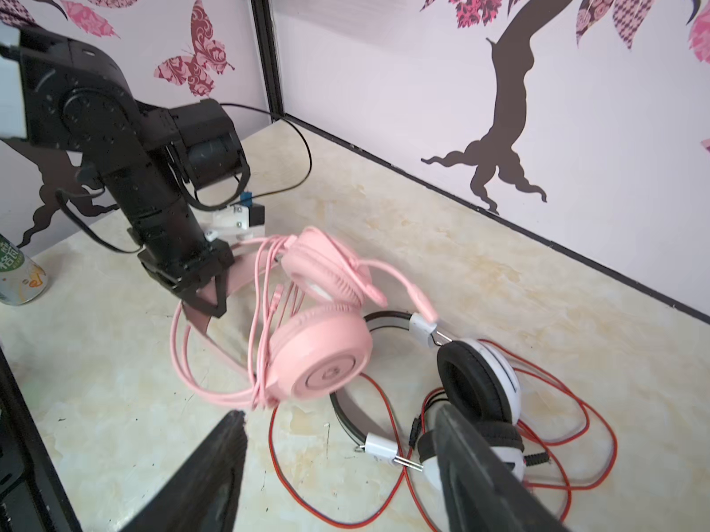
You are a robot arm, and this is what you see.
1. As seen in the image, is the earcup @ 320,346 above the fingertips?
yes
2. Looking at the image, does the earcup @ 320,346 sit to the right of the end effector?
no
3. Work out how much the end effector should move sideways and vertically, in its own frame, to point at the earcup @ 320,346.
1.3 cm to the left and 9.4 cm down
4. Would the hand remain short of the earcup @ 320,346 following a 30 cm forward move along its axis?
no
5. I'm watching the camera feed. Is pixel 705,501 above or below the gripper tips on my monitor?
below
